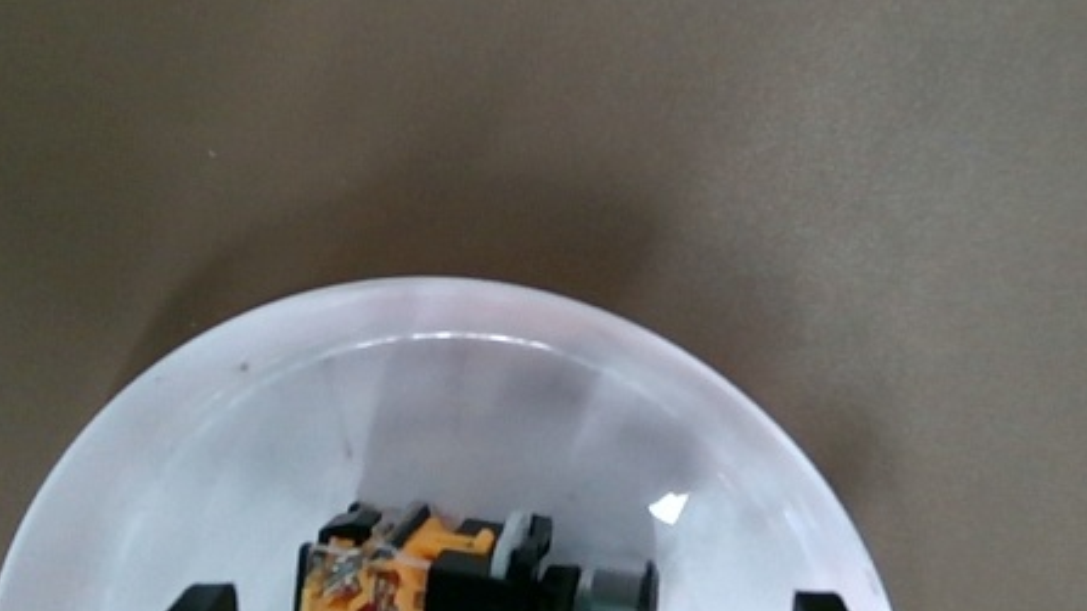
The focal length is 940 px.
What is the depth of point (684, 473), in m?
0.189
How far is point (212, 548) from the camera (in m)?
0.196
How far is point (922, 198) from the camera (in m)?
0.190
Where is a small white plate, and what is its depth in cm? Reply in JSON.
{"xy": [480, 400], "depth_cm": 19.0}
